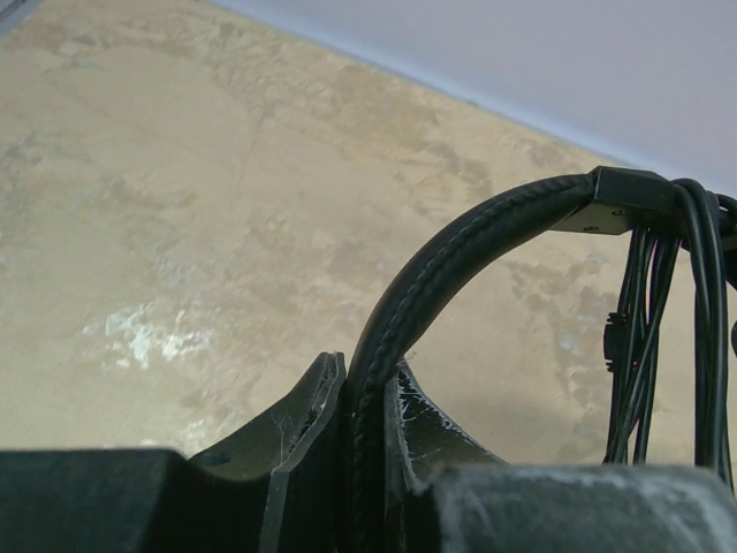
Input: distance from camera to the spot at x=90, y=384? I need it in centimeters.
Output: 31.6
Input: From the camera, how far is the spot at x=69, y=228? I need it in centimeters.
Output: 36.1
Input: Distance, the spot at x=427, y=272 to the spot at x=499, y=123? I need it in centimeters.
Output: 45.1
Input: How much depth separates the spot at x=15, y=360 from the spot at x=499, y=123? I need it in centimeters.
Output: 20.6
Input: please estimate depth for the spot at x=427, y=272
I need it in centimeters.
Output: 11.7
